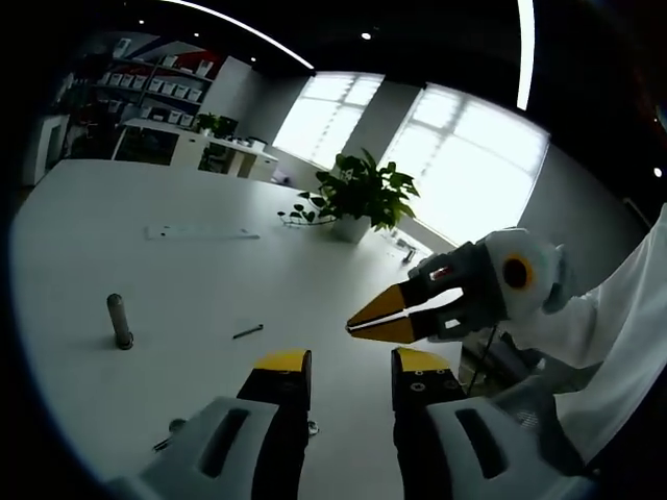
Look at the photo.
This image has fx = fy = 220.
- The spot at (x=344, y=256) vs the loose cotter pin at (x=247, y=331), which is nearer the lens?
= loose cotter pin at (x=247, y=331)
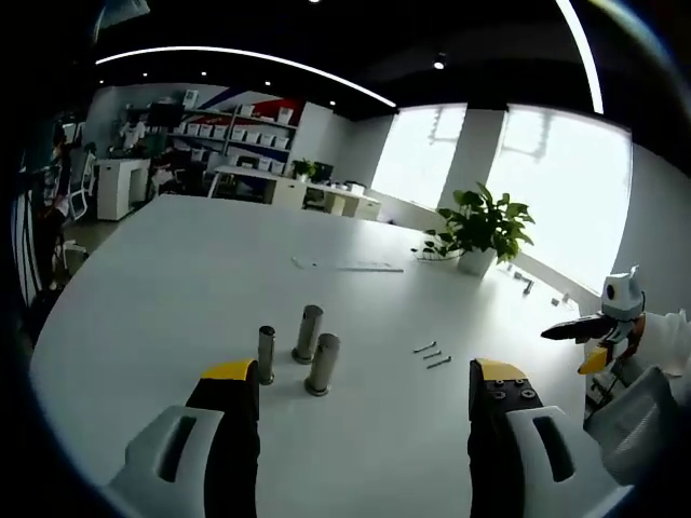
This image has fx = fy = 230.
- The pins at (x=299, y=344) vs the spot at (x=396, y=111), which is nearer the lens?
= pins at (x=299, y=344)
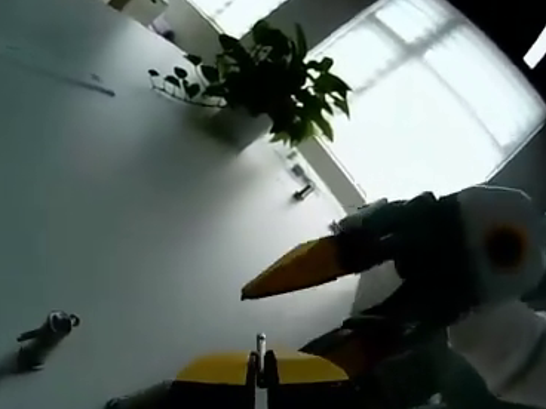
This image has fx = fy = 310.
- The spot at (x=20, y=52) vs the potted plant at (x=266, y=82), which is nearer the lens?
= spot at (x=20, y=52)
